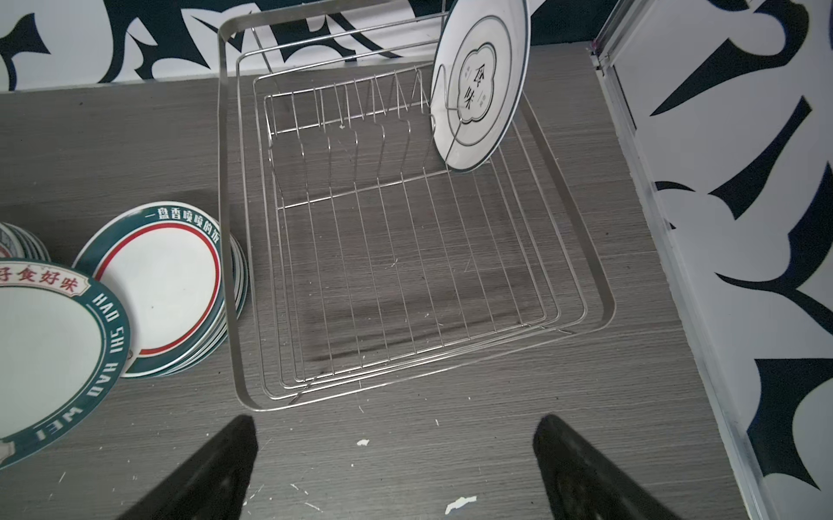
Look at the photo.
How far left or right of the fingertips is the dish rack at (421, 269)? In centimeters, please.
Right: 3.2 centimeters
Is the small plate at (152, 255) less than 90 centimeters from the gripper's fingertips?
Yes
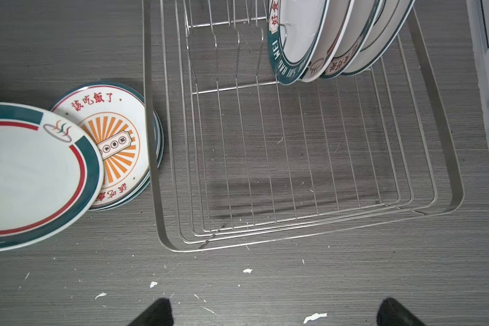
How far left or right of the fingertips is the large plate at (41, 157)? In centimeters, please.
Left: 33.3 centimeters
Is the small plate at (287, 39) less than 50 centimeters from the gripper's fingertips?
Yes
